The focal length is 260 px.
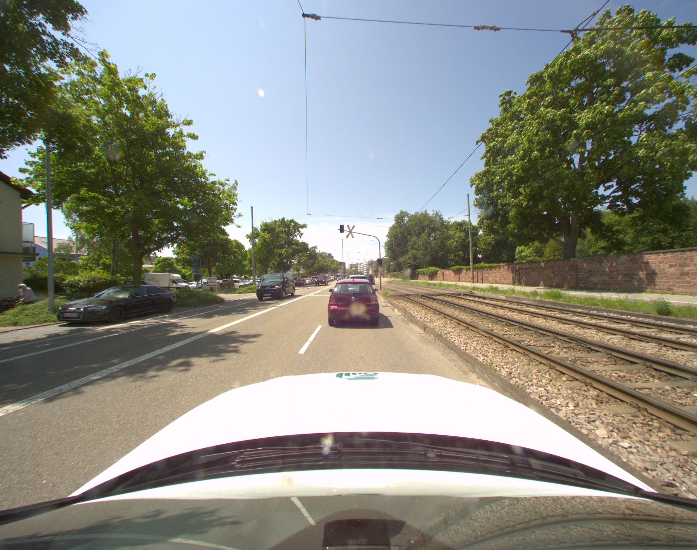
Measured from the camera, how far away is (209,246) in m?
32.3

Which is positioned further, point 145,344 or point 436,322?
point 436,322

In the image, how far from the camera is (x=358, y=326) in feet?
25.9

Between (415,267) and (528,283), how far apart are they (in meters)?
41.1

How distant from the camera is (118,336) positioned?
7488 millimetres

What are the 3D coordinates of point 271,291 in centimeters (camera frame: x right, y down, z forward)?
(-587, 125, 1863)

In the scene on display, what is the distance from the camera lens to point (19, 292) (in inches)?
584

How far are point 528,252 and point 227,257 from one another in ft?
260

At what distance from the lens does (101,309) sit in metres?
10.1

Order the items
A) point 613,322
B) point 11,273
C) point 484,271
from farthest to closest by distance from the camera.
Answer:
point 484,271
point 11,273
point 613,322

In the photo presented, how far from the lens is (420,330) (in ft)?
24.0

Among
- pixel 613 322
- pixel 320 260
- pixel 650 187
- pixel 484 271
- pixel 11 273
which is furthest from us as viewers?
pixel 320 260

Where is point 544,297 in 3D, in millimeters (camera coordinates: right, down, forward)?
(9044, 1150, 12373)

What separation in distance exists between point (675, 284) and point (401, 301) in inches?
493

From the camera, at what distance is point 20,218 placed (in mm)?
14950

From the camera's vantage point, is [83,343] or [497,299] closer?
[83,343]

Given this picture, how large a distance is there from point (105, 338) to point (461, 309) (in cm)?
1253

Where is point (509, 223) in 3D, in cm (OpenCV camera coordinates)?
(1340, -429, 2242)

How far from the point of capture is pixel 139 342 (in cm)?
648

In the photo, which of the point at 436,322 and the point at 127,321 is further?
the point at 127,321

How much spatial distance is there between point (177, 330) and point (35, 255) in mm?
14627

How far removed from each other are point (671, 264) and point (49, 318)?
88.5 ft

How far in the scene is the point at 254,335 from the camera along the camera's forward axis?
22.5 ft
